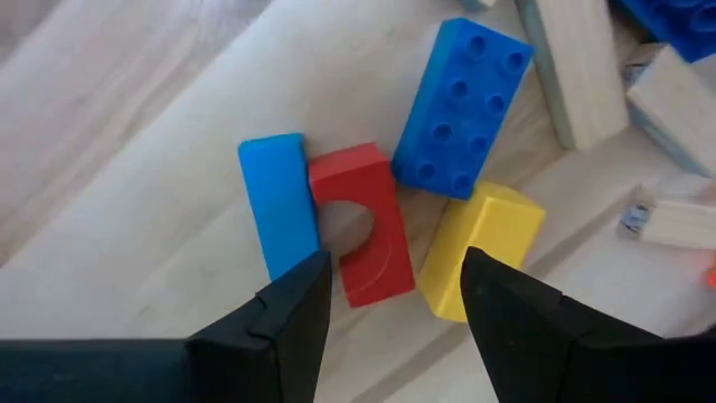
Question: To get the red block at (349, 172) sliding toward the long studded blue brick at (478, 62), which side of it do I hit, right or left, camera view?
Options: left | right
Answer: left

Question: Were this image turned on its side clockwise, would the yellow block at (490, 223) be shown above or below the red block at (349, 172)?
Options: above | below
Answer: below

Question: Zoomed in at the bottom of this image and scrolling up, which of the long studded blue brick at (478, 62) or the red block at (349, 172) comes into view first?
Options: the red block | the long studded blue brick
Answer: the red block

